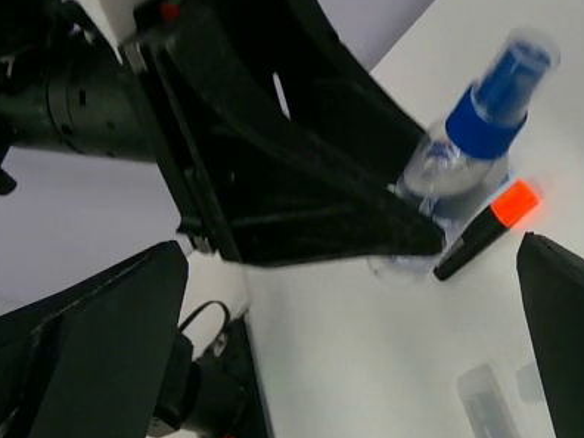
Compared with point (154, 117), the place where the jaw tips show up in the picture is lower.
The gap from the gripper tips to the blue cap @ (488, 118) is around 0.07 meters.
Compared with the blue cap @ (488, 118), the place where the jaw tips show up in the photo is lower.
